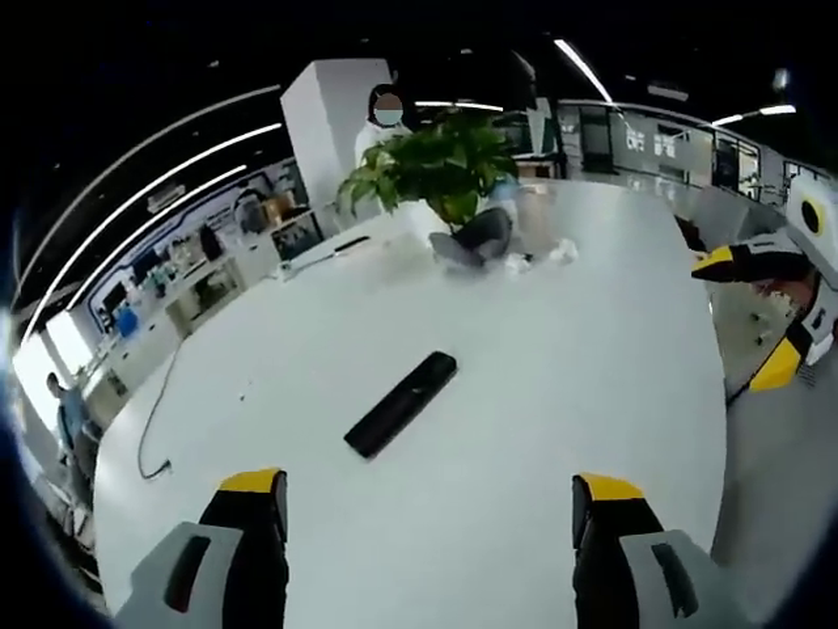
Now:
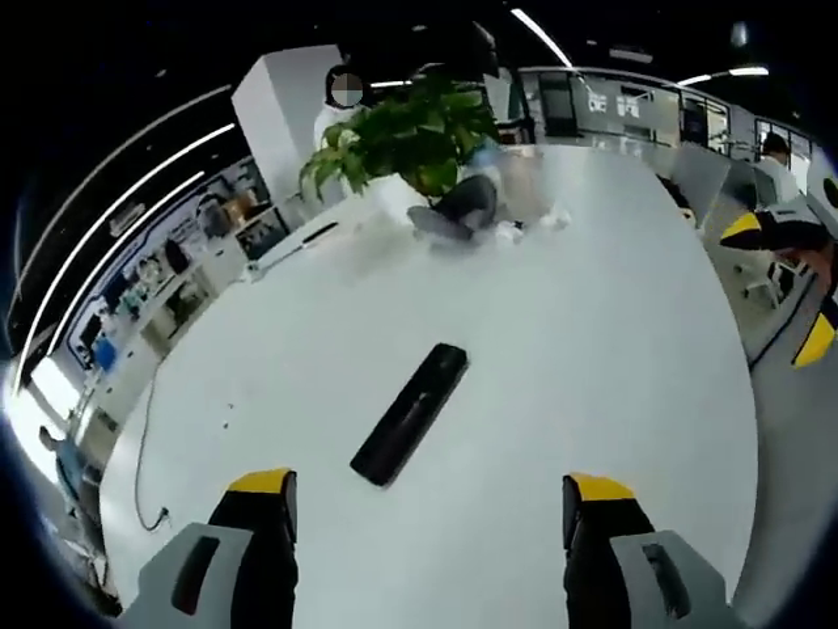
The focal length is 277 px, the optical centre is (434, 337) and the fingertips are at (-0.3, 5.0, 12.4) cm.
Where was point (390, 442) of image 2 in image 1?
[380, 424]
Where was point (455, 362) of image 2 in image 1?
[446, 368]
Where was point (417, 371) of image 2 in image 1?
[412, 372]
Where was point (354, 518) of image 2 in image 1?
[339, 484]
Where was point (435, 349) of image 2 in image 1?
[431, 356]
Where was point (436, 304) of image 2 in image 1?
[441, 319]
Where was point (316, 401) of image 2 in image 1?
[324, 388]
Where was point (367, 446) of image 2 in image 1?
[360, 425]
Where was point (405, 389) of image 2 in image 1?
[399, 386]
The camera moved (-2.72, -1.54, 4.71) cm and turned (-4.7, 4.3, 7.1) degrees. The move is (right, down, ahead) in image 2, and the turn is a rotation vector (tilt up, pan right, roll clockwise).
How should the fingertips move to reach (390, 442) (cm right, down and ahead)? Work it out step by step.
In image 1: (380, 424)
Lens distortion: small
With the camera's turn undone = (380, 424) rotated by (4.7, -4.3, -7.1) degrees = (369, 408)
Parallax in y = 408 - 442 = -34 px
Pixels from centre = 408 - 337 = 71 px
Depth = (focal length * move down - pixels from centre * move ahead) / parallax = (277 * (-1.54) - 71 * 4.71) / (-34) = (-426.58 - 334.41) / (-34) = -760.99 / (-34) = 22.4 cm
Right of the camera ≈ -3.7 cm
Down from the camera ≈ 8.9 cm
Offset = (right, down, depth) - fingertips = (-3.7, 8.9, 22.4) - (-0.3, 5.0, 12.4) = (-3.4, 3.9, 10.0) cm
Between the fingers? no
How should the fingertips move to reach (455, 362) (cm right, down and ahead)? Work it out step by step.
In image 1: (446, 368)
Lens distortion: small
With the camera's turn undone = (446, 368) rotated by (4.7, -4.3, -7.1) degrees = (428, 345)
Parallax in x = 428 - 455 = -27 px
Pixels from centre = 428 - 434 = -6 px
Depth = (focal length * move right - pixels from centre * move ahead) / parallax = (277 * (-2.72) - (-6) * 4.71) / (-27) = (-753.44 - (-28.26)) / (-27) = -725.18 / (-27) = 26.9 cm
Right of the camera = (x - centre x) * depth / focal length = (455 - 434) * 26.9 / 277 = 2.0 cm
Down from the camera = (y - centre y) * depth / focal length = (362 - 337) * 26.9 / 277 = 2.4 cm
Offset = (right, down, depth) - fingertips = (2.0, 2.4, 26.9) - (-0.3, 5.0, 12.4) = (2.3, -2.6, 14.5) cm
Between the fingers? no
